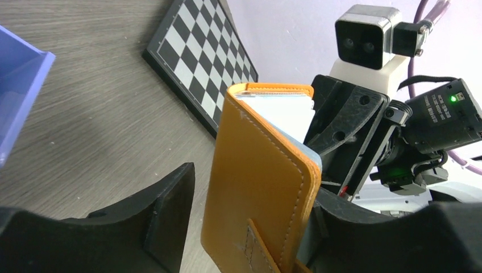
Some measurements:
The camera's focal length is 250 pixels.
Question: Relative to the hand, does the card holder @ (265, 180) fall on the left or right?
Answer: Right.

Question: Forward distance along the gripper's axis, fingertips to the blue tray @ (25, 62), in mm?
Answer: ~51 mm.

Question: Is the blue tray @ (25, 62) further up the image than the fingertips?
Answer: Yes.

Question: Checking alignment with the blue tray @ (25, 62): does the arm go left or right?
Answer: Left.

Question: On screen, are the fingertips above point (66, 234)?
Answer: Yes.

